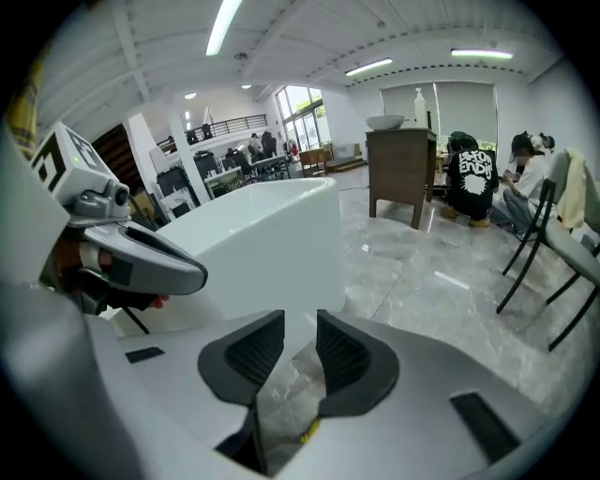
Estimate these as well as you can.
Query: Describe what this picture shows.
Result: A wide-angle view past a gripper's black jaws shows a large room with a glossy white tub, a brown wooden cabinet holding a bowl and a bottle, a chair on the right, and people in the background.
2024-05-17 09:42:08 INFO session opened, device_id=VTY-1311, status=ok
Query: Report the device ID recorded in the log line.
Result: The device ID is VTY-1311.
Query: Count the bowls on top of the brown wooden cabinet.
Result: One bowl.
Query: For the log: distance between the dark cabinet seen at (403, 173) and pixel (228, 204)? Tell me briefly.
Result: About 123.3 centimetres.
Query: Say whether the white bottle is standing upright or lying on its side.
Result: The white bottle is standing upright.
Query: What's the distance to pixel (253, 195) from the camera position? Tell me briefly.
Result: That's 82.4 centimetres.
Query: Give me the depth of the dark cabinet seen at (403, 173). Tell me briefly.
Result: About 85.8 centimetres from the camera.
